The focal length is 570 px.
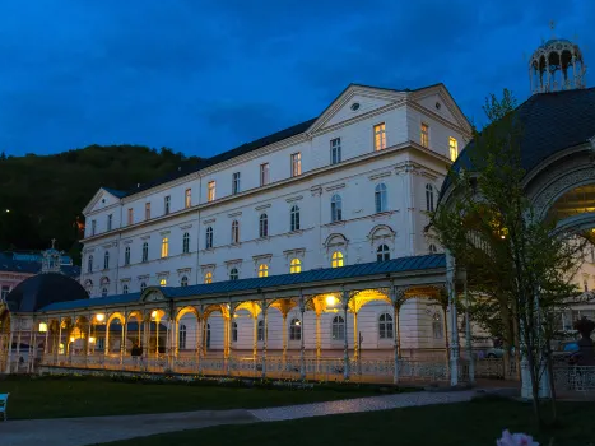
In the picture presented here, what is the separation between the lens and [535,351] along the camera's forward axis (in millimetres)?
12367

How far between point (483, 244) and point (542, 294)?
193 cm

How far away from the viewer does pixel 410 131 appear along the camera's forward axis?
3299 cm

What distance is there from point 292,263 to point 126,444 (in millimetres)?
27638

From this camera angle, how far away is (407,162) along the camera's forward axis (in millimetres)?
32496

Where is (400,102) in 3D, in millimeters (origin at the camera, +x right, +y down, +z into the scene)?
(6095, -7105, 33399)

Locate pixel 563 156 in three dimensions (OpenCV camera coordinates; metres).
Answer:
(7.53, -1.89, 15.82)

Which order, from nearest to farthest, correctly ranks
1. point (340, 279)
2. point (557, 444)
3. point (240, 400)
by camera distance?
1. point (557, 444)
2. point (240, 400)
3. point (340, 279)

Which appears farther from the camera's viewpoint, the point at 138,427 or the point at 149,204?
the point at 149,204

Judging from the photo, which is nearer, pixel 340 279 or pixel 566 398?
pixel 566 398

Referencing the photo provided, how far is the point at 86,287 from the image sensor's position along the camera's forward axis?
60.3 metres

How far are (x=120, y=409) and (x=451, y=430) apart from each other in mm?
10896

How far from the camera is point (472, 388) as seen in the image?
18966mm

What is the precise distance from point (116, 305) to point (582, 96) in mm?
29233

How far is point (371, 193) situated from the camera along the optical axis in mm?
34368

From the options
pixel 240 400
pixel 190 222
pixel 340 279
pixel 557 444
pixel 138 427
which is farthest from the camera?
pixel 190 222

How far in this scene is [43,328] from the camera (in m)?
44.9

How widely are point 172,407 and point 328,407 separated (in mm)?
5034

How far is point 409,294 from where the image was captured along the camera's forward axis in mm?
23684

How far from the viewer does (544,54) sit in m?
21.6

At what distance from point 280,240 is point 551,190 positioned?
25.0 meters

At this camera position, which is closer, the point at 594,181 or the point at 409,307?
the point at 594,181

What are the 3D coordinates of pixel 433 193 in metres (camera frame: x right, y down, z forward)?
(8.19, -1.80, 33.89)
